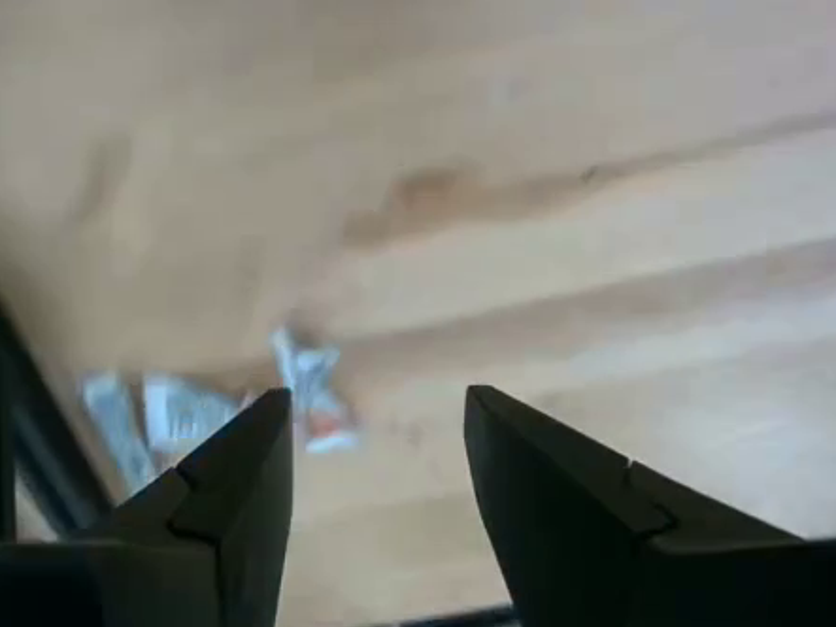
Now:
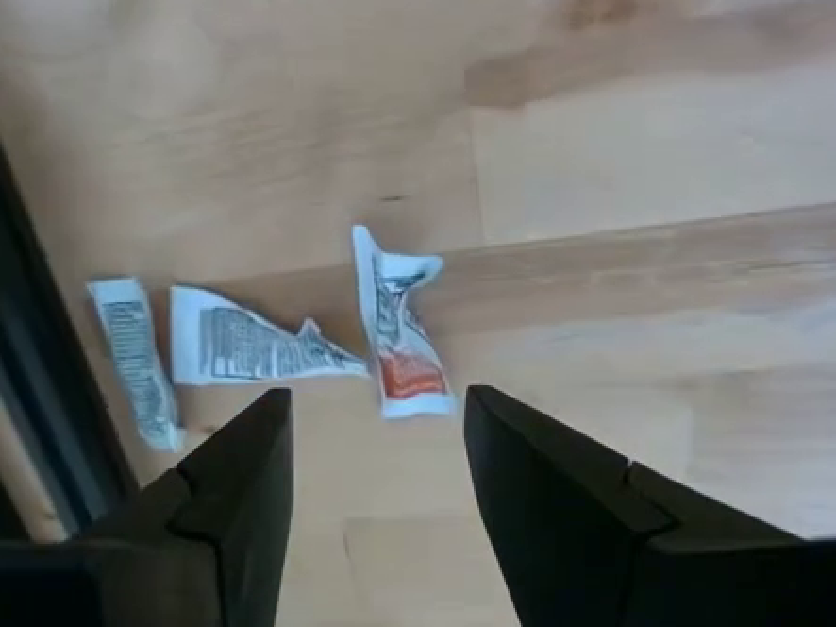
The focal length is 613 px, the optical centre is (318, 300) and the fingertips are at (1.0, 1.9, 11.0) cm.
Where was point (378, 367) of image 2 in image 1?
[302, 418]
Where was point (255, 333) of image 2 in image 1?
[210, 406]
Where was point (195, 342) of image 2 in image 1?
[164, 419]
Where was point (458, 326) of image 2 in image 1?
[356, 387]
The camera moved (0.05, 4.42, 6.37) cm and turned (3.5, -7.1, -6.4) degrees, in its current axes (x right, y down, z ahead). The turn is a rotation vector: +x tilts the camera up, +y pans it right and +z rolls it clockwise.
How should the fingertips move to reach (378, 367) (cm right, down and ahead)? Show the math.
In image 1: (302, 418)
Lens distortion: small
With the camera's turn undone = (302, 418) rotated by (-3.5, 7.1, 6.4) degrees = (363, 459)
Disparity in y = 459 - 367 = 92 px
Pixels from centre = 459 - 300 = 159 px
Depth = (focal length * move down - pixels from centre * move ahead) / disparity = (613 * 4.42 - 159 * 6.37) / 92 = (2709.46 - 1012.83) / 92 = 1696.63 / 92 = 18.4 cm
Right of the camera = (x - centre x) * depth / focal length = (378 - 318) * 18.4 / 613 = 1.8 cm
Down from the camera = (y - centre y) * depth / focal length = (367 - 300) * 18.4 / 613 = 2.0 cm
Offset = (right, down, depth) - fingertips = (1.8, 2.0, 18.4) - (1.0, 1.9, 11.0) = (0.8, 0.1, 7.4) cm
Between the fingers? no
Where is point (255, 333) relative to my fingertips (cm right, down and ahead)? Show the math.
In image 1: (210, 406)
Lens distortion: small
With the camera's turn undone = (210, 406) rotated by (-3.5, 7.1, 6.4) degrees = (273, 435)
Disparity in y = 435 - 333 = 102 px
Pixels from centre = 435 - 300 = 135 px
Depth = (focal length * move down - pixels from centre * move ahead) / disparity = (613 * 4.42 - 135 * 6.37) / 102 = (2709.46 - 859.95) / 102 = 1849.51 / 102 = 18.1 cm
Right of the camera = (x - centre x) * depth / focal length = (255 - 318) * 18.1 / 613 = -1.9 cm
Down from the camera = (y - centre y) * depth / focal length = (333 - 300) * 18.1 / 613 = 1.0 cm
Offset = (right, down, depth) - fingertips = (-1.9, 1.0, 18.1) - (1.0, 1.9, 11.0) = (-2.9, -0.9, 7.1) cm
Between the fingers? no
